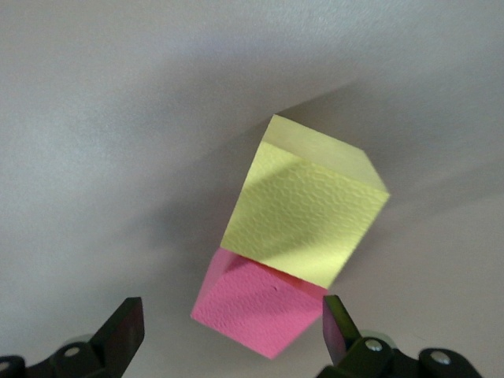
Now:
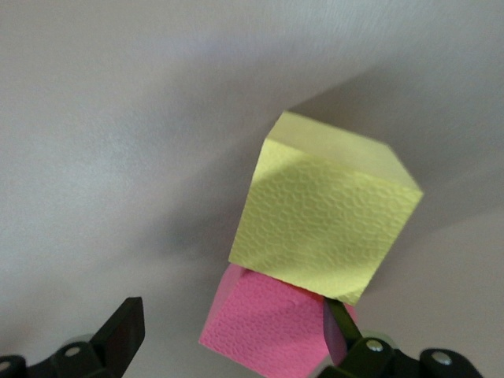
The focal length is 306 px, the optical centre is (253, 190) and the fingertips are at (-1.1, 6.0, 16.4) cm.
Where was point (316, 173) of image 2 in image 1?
[303, 173]
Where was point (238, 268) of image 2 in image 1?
[227, 253]
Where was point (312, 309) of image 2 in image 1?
[291, 293]
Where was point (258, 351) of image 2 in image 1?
[242, 326]
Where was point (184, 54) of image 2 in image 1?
[183, 54]
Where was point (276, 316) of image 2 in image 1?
[260, 298]
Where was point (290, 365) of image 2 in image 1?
[270, 338]
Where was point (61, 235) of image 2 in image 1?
[48, 218]
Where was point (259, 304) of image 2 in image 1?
[245, 287]
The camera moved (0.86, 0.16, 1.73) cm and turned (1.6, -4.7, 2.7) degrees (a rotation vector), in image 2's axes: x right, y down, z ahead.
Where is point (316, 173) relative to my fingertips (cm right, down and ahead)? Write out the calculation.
In image 1: (303, 173)
Lens distortion: small
With the camera's turn undone = (303, 173) rotated by (-1.6, 4.7, -2.7) degrees = (328, 178)
Parallax in x = 328 − 316 = 12 px
Pixels from centre = 328 − 253 = 75 px
Depth = (focal length × move right − pixels from centre × move ahead) / parallax = (306 × 0.86 − 75 × 1.73) / 12 = (263.16 − 129.75) / 12 = 133.41 / 12 = 11.1 cm
Right of the camera = (x − centre x) × depth / focal length = (316 − 253) × 11.1 / 306 = 2.3 cm
Down from the camera = (y − centre y) × depth / focal length = (173 − 190) × 11.1 / 306 = -0.6 cm
Offset = (right, down, depth) − fingertips = (2.3, -0.6, 11.1) − (-1.1, 6.0, 16.4) = (3.4, -6.6, -5.3) cm
Between the fingers? no
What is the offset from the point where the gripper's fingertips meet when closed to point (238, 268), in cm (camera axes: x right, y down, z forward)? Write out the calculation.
In image 1: (227, 253)
Lens distortion: small
With the camera's turn undone = (227, 253) rotated by (-1.6, 4.7, -2.7) degrees = (255, 262)
Parallax in x = 255 − 238 = 17 px
Pixels from centre = 255 − 253 = 2 px
Depth = (focal length × move right − pixels from centre × move ahead) / parallax = (306 × 0.86 − 2 × 1.73) / 17 = (263.16 − 3.46) / 17 = 259.7 / 17 = 15.3 cm
Right of the camera = (x − centre x) × depth / focal length = (238 − 253) × 15.3 / 306 = -0.8 cm
Down from the camera = (y − centre y) × depth / focal length = (268 − 190) × 15.3 / 306 = 3.9 cm
Offset = (right, down, depth) − fingertips = (-0.8, 3.9, 15.3) − (-1.1, 6.0, 16.4) = (0.3, -2.1, -1.1) cm
Between the fingers? no
